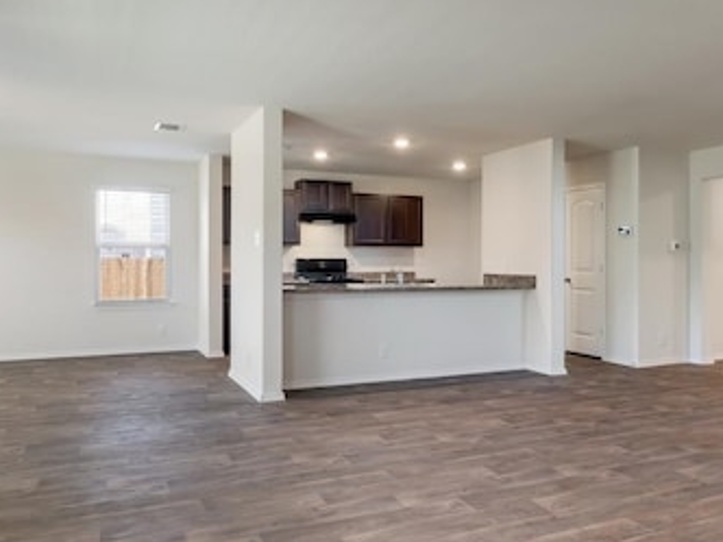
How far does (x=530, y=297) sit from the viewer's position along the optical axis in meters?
6.52

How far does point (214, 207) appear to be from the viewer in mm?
7215

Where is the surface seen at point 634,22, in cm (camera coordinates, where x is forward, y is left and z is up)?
(308, -146, 133)

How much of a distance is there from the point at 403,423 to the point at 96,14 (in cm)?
332

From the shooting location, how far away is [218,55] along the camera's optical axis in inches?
142

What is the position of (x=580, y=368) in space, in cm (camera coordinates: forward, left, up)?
(665, -247, -109)

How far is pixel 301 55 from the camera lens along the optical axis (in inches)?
142

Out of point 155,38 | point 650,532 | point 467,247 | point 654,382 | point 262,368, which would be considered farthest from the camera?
point 467,247

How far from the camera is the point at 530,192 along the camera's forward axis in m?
6.51

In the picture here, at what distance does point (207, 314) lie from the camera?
7.39 metres

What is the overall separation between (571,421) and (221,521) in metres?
2.81

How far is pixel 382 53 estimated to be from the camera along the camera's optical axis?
356cm

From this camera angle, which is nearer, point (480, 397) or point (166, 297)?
point (480, 397)

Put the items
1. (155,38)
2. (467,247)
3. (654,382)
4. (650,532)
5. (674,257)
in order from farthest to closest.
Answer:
(467,247), (674,257), (654,382), (155,38), (650,532)

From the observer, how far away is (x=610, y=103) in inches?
186

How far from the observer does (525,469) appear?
3.45 m

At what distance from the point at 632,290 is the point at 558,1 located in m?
4.77

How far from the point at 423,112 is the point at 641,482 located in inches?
128

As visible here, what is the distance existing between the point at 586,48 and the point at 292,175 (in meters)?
5.50

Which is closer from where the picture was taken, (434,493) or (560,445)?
(434,493)

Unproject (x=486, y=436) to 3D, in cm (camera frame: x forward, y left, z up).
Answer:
(409, -87, -113)

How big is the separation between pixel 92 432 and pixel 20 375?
248 centimetres
